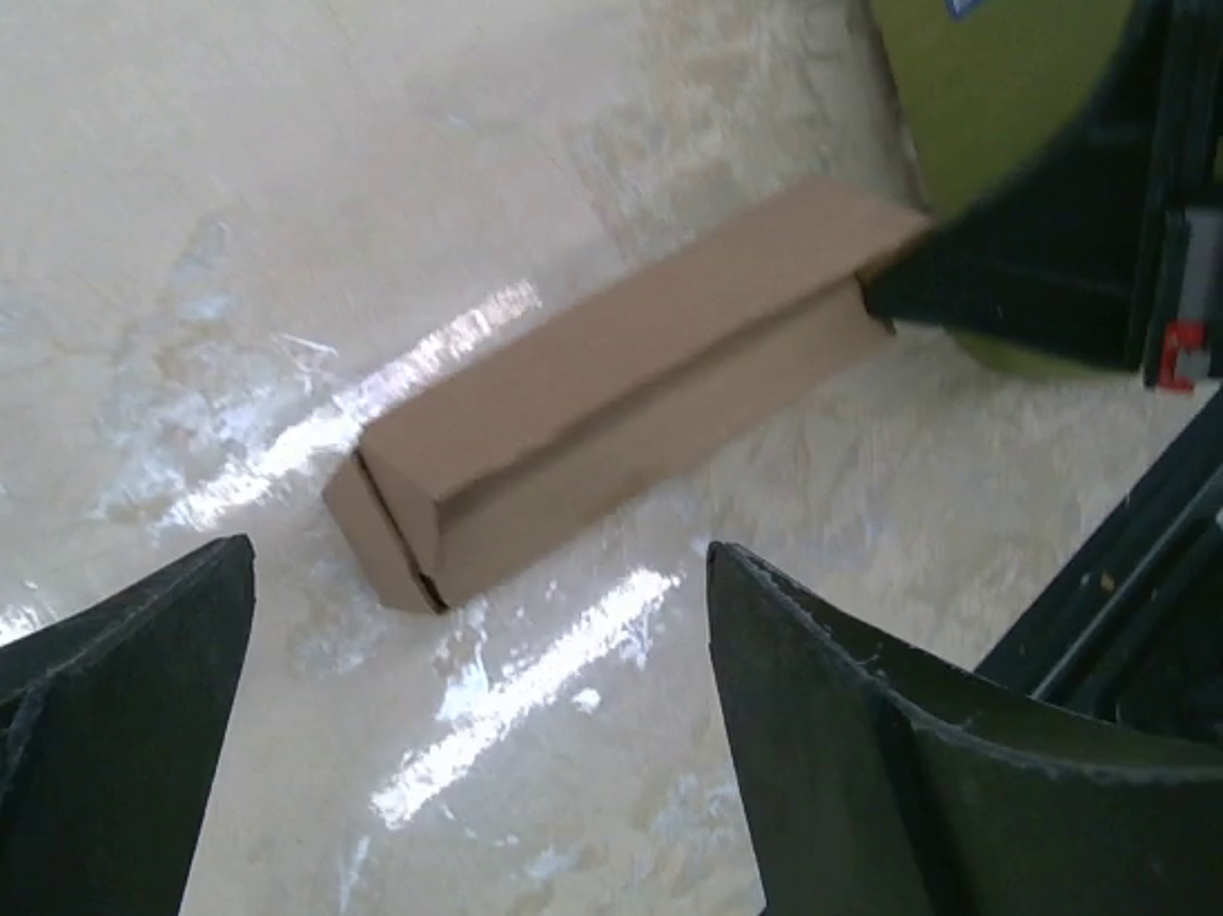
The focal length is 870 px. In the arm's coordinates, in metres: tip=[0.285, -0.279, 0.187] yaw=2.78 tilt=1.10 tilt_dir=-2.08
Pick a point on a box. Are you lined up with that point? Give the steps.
Box: pixel (488, 469)
Going straight down, the gripper lands at: (390, 584)
Gap right in the picture ≈ 0.015 m
Gap up in the picture ≈ 0.024 m
Picture right, in the arm's axes = (cos(yaw), sin(yaw)) = (cos(2.78), sin(2.78)) = (-0.935, 0.354)
Picture up, in the arm's axes = (-sin(yaw), cos(yaw)) = (-0.354, -0.935)
Move = gap right × picture right + gap up × picture up = 0.015 × (-0.935, 0.354) + 0.024 × (-0.354, -0.935) = (-0.023, -0.017) m
New position = tip + move = (0.285, -0.279) + (-0.023, -0.017) = (0.262, -0.296) m
Distance to move = √((-0.023)² + (-0.017)²) = 0.029 m
Lined up (within 0.02 m)? 0.029 ≥ 0.02, so no
